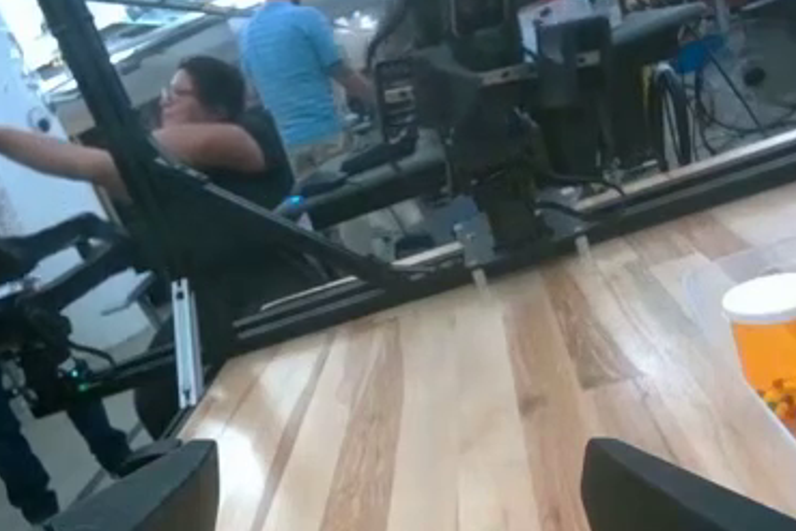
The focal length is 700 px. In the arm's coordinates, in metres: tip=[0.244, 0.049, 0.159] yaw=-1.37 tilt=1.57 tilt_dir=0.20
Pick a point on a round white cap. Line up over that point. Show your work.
Round white cap: pixel (771, 299)
Spot straight below the gripper: below the picture
Offset right in the picture ≈ 0.175 m
Offset up in the picture ≈ 0.230 m
Picture right, in the arm's axes = (cos(yaw), sin(yaw)) = (cos(-1.37), sin(-1.37)) = (0.199, -0.980)
Picture up, in the arm's axes = (-sin(yaw), cos(yaw)) = (0.980, 0.199)
Move = offset right × picture right + offset up × picture up = 0.175 × (0.199, -0.980) + 0.230 × (0.980, 0.199) = (0.260, -0.126) m
New position = tip + move = (0.244, 0.049) + (0.260, -0.126) = (0.504, -0.077) m
Length of the move = √(0.260² + (-0.126)²) = 0.289 m
Lined up before the move (within 0.02 m)? 0.289 ≥ 0.02, so no
